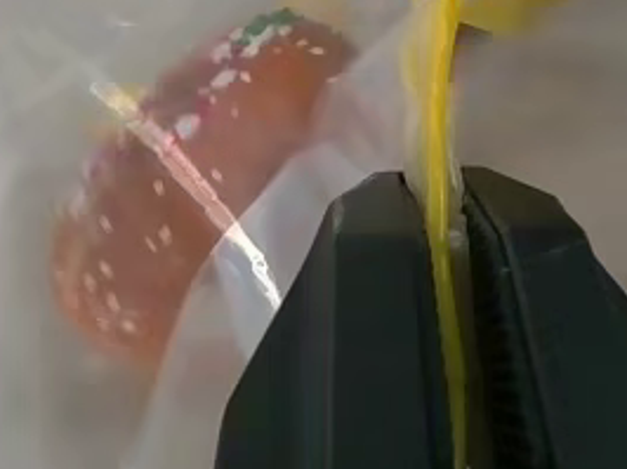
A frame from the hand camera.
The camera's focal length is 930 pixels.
the surface at (x=203, y=76) distance from viewpoint - 19 cm
true distance the surface at (x=522, y=288) to the surface at (x=397, y=302) - 1 cm
the surface at (x=522, y=288) or the surface at (x=111, y=241) nearer camera - the surface at (x=522, y=288)
estimated depth of the surface at (x=482, y=253) - 8 cm
